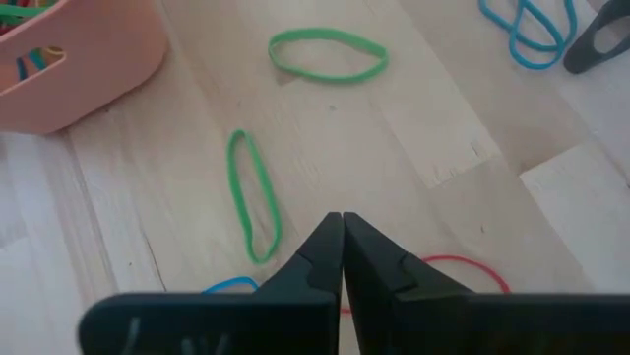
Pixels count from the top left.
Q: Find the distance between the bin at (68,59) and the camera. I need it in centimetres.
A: 15.7 cm.
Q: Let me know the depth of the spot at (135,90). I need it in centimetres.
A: The depth is 21.4 cm.
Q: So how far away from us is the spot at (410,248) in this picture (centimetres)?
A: The camera is 17.3 cm from the spot at (410,248).
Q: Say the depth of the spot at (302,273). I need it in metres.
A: 0.065 m from the camera.
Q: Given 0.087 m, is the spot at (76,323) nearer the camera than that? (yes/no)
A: no
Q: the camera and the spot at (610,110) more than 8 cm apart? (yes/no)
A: yes
